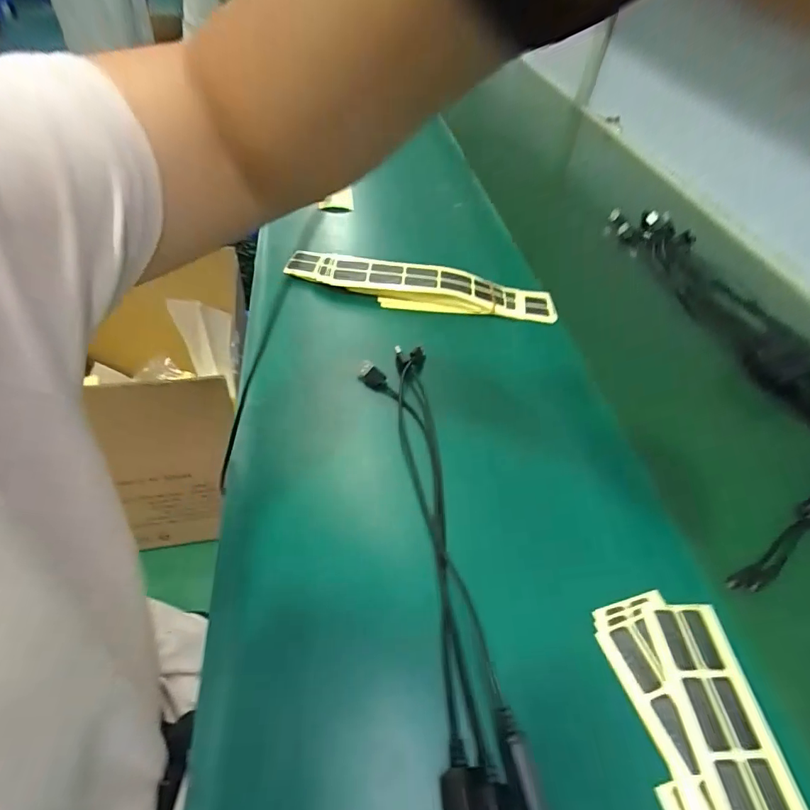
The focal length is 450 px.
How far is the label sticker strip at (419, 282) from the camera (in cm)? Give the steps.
Opposite edges: (283, 272), (554, 303)
Real span ≈ 31.7 cm
Apparent span = √((554 − 283)² + (303 − 272)²) = 273 px
Distance from the camera = focal length × real span / apparent span = 450 × 31.7 / 273 = 52.3 cm
